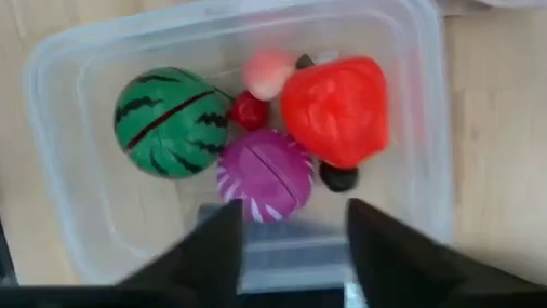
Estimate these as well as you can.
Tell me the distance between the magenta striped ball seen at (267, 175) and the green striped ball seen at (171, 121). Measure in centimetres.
5 cm
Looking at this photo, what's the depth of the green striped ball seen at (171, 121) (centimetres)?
16 cm
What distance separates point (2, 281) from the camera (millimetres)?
268 mm
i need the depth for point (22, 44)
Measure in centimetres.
23 cm
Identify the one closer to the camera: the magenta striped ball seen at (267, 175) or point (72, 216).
the magenta striped ball seen at (267, 175)
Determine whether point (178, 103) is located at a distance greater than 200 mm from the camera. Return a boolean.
false
